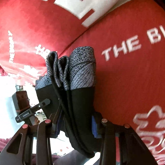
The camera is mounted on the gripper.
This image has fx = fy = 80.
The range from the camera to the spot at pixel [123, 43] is 13 centimeters.
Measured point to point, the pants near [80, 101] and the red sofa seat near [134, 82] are 10 centimeters apart.
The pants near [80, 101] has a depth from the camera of 10 centimeters.
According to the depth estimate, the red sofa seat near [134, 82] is 12 centimeters from the camera.
